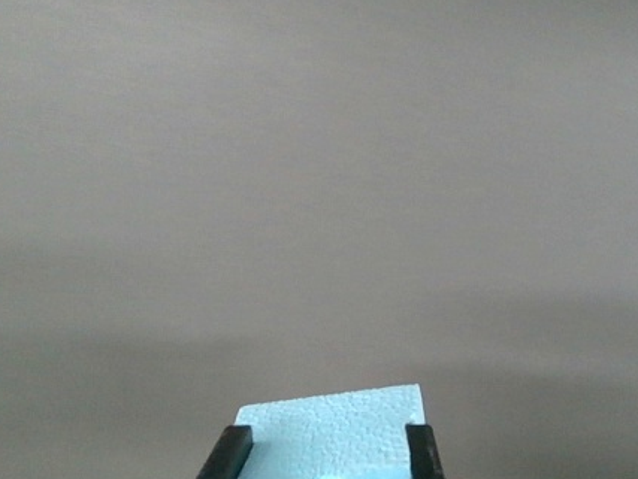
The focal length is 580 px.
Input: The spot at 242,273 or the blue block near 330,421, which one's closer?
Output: blue block near 330,421
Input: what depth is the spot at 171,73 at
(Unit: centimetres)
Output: 35.8
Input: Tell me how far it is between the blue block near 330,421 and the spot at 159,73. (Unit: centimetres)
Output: 26.6
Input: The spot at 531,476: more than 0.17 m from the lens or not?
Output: Yep
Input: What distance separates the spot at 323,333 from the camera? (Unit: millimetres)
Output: 369
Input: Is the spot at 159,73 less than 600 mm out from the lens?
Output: Yep
